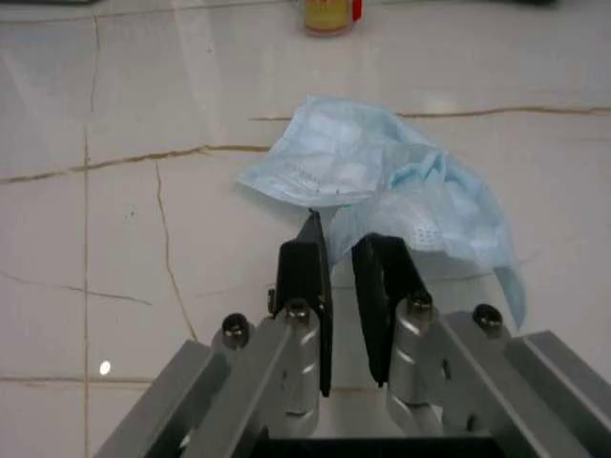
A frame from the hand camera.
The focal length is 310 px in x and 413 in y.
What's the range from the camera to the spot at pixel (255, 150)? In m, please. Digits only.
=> 0.198
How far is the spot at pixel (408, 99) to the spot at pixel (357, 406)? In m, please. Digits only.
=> 0.170
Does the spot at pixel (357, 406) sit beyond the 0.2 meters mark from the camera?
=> No.
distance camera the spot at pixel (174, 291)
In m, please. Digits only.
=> 0.138
